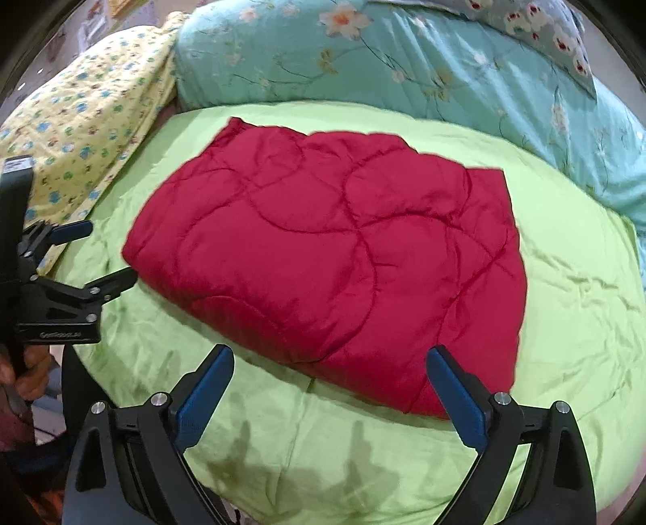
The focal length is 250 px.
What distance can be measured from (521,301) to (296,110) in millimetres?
581

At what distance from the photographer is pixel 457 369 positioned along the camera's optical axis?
84 mm

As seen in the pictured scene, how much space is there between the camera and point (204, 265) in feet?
0.694

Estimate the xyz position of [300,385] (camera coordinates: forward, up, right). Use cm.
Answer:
(23.3, -11.2, -2.8)

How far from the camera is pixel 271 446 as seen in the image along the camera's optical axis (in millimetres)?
202

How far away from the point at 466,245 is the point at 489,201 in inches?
3.06

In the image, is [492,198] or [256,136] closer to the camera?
[492,198]

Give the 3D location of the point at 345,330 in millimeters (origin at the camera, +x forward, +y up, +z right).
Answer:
(178, -41, 13)

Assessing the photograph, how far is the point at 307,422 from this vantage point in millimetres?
213

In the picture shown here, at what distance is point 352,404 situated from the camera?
0.218m

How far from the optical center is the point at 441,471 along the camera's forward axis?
0.166 m

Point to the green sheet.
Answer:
(573, 306)

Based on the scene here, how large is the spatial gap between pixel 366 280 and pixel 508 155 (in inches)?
18.98

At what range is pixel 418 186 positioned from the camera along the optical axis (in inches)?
9.15

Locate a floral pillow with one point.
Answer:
[544, 28]

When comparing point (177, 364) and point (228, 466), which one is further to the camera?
point (177, 364)

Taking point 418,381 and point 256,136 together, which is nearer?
point 418,381

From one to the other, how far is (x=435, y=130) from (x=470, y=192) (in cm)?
30.1

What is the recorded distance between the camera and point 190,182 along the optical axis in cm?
28.3
